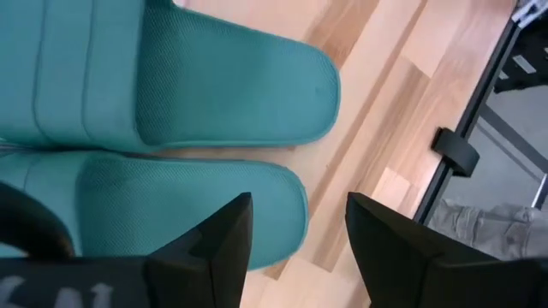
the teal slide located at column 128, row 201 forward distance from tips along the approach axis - 0.06 m
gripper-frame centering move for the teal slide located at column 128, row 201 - left: 0.10 m / down: 0.03 m
